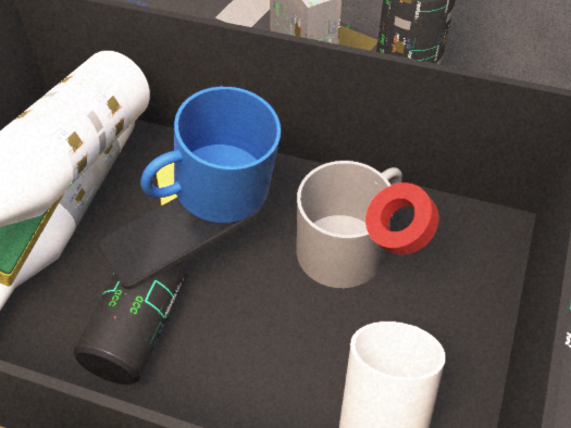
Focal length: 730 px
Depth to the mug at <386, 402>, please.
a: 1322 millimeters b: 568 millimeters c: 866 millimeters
b
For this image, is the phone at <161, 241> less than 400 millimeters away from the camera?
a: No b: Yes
a
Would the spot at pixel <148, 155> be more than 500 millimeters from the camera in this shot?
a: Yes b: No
a
